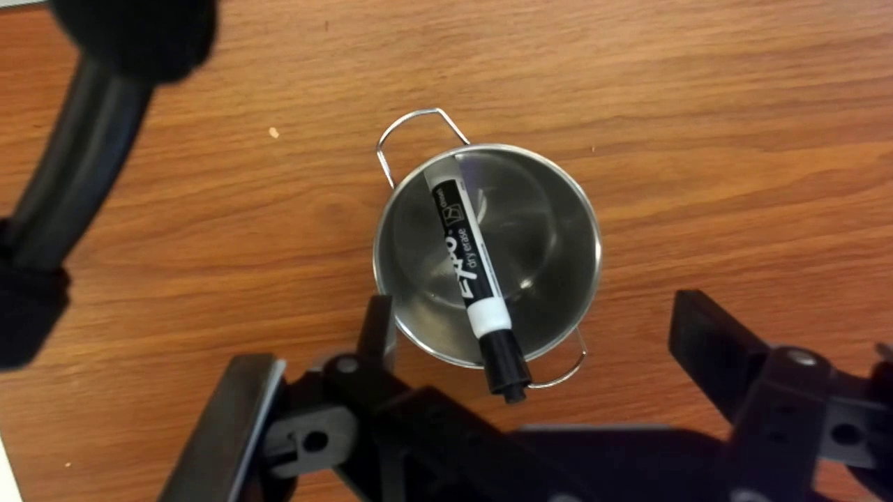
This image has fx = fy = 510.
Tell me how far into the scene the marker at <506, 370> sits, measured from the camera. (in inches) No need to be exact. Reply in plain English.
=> The estimated depth of the marker at <506, 370> from the camera is 8 in.
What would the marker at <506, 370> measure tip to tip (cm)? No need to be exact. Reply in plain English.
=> The real-world length of the marker at <506, 370> comes to approximately 12 cm.
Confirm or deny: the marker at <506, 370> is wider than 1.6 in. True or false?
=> false
